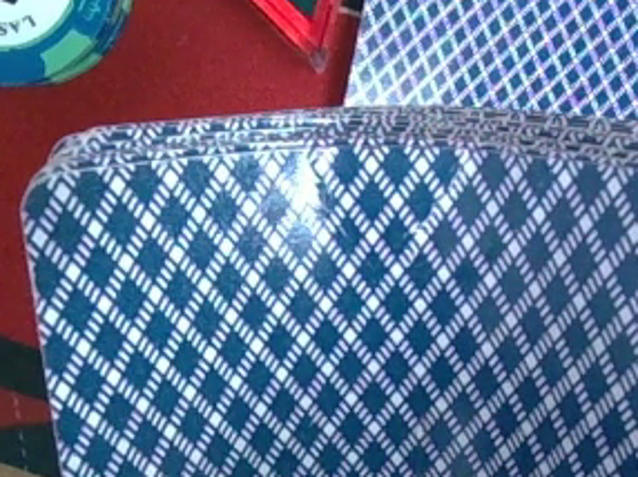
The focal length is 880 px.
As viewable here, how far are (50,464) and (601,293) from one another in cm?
14.4

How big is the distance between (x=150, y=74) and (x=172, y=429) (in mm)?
121

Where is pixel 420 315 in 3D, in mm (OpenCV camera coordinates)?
(7, 6, 62)

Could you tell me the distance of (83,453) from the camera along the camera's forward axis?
6.8 centimetres

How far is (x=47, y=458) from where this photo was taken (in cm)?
17.6

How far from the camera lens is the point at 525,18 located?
17.2 centimetres

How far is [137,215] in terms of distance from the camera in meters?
0.06

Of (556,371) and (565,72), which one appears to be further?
(565,72)

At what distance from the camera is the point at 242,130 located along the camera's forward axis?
66mm

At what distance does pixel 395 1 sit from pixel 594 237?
0.393 ft

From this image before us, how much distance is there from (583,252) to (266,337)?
2.3cm

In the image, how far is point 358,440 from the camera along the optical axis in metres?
0.07

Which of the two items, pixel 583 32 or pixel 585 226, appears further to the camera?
pixel 583 32

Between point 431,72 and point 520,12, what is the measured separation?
0.071ft

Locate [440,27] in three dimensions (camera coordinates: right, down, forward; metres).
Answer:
(0.024, -0.040, 0.171)

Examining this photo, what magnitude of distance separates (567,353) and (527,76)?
0.12 meters

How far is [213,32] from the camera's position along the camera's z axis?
0.17 meters

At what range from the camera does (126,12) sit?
0.568ft

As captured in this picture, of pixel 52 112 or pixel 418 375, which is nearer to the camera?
pixel 418 375

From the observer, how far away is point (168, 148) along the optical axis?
6.4 cm

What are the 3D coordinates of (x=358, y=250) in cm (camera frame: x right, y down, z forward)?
(0.3, 0.1, 6.2)
